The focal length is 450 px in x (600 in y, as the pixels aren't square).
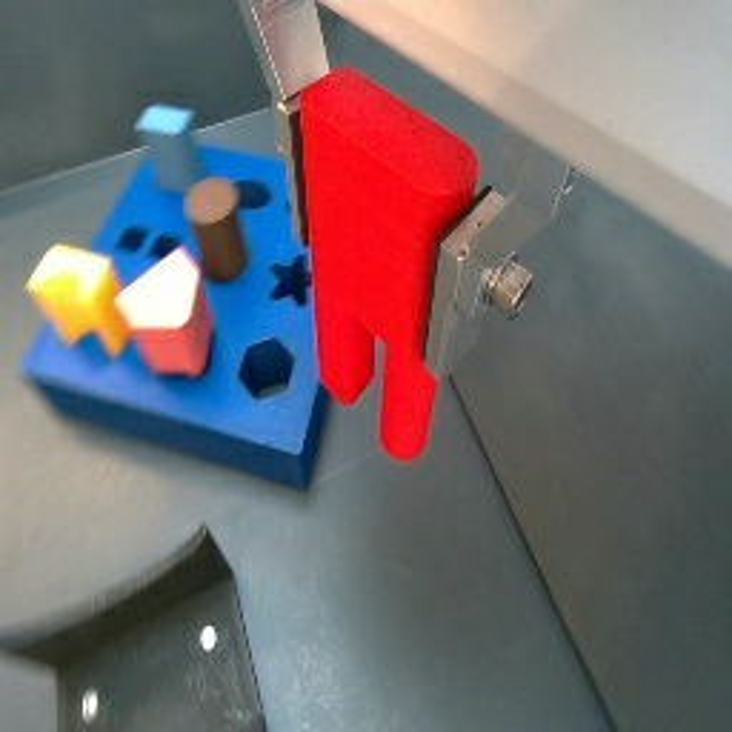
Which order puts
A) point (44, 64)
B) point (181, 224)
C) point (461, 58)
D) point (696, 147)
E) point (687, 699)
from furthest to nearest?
point (44, 64), point (181, 224), point (687, 699), point (461, 58), point (696, 147)

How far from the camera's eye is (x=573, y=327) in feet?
1.050

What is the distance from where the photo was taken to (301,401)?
32.9 cm

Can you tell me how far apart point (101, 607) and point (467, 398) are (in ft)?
0.926

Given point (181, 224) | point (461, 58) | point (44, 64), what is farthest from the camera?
point (44, 64)

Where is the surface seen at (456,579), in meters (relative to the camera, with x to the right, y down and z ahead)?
(0.072, 0.116, 0.324)

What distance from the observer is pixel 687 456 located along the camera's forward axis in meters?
0.266

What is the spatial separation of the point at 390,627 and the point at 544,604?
0.111 meters

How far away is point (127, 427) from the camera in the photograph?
359 mm

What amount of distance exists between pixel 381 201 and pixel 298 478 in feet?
0.806

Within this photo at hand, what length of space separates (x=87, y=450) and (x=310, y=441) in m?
0.190

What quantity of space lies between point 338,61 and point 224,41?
5.31 inches

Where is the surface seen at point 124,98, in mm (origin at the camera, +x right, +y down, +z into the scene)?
(-265, -229, 503)

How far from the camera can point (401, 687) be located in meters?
0.294

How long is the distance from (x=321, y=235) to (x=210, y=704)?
25.1 cm

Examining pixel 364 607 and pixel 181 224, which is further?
pixel 181 224

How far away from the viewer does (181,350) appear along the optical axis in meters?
0.310

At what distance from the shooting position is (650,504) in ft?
0.905

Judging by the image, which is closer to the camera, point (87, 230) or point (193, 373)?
point (193, 373)

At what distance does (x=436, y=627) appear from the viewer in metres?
0.310

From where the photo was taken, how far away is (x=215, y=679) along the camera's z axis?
289 millimetres

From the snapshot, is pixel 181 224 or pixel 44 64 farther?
pixel 44 64

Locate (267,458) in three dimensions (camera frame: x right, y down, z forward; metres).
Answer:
(-0.066, 0.051, 0.328)
